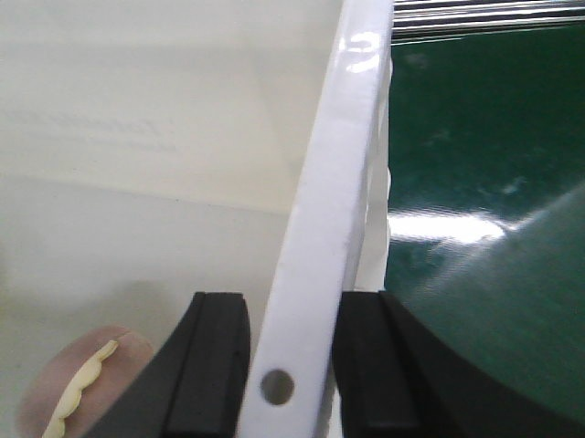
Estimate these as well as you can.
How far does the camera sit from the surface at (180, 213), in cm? approx. 37.5 centimeters
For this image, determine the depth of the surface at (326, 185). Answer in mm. approx. 110 millimeters
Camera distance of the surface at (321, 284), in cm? approx. 9.7 centimeters
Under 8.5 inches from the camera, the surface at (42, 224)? no
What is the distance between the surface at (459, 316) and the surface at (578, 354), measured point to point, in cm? approx. 8.4 centimeters
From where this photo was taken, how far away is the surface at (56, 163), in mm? approx. 376 millimeters
